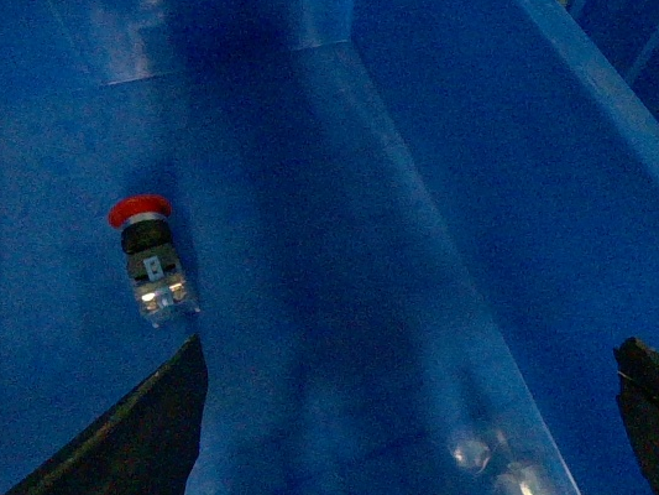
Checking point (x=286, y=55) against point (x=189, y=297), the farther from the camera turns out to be point (x=286, y=55).
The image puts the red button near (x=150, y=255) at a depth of 30.9 centimeters.
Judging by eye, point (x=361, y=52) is 43.8 centimeters from the camera.
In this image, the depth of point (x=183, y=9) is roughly 39.4 centimeters.
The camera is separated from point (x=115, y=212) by 32.3 centimeters.
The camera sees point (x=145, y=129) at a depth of 40.8 centimeters.
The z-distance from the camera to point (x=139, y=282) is 30.1 centimeters.
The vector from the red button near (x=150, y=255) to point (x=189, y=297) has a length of 3.5 centimeters.
